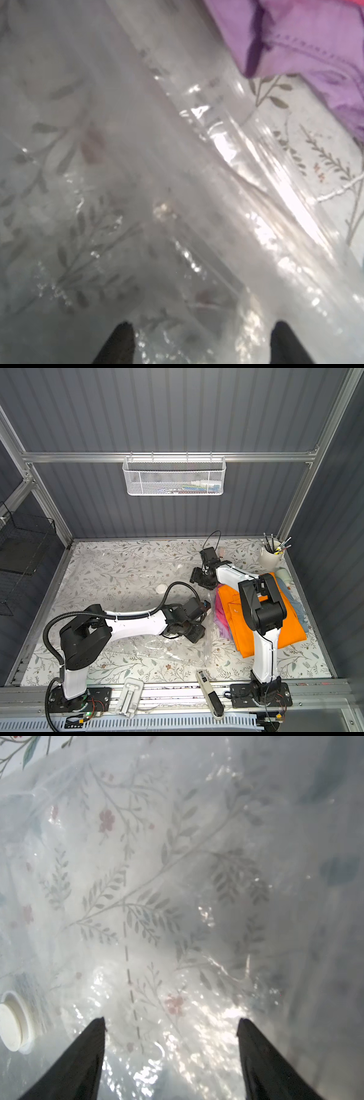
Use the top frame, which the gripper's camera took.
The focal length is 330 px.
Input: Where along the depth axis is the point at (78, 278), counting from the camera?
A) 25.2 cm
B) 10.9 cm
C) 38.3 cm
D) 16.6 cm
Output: B
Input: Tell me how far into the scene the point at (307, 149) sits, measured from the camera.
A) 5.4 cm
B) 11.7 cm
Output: B
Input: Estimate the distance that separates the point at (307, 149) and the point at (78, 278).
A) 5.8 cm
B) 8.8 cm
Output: B
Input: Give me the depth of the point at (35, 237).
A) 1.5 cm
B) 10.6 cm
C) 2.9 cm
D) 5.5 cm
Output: B
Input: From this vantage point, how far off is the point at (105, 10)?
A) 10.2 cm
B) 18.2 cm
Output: A
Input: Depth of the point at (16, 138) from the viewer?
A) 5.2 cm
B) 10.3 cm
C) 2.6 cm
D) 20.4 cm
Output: B
